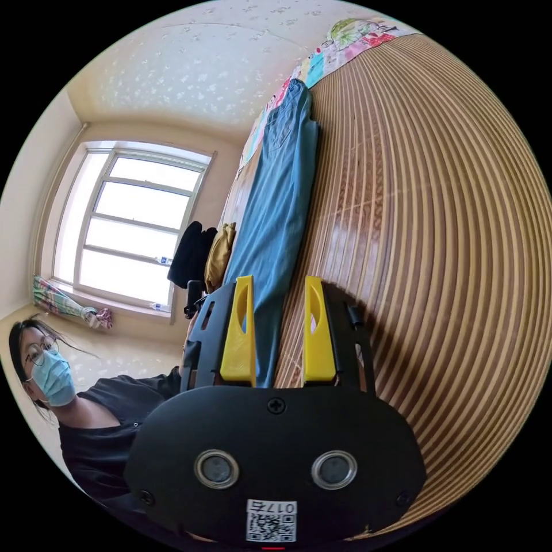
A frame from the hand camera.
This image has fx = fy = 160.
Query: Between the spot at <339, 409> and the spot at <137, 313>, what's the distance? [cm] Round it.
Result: 178cm
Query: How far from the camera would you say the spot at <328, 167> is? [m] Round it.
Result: 0.14m
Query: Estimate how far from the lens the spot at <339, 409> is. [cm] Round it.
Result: 4cm
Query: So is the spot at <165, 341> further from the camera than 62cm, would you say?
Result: yes
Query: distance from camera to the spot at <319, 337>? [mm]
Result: 75mm
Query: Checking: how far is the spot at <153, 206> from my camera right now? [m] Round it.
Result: 1.26m
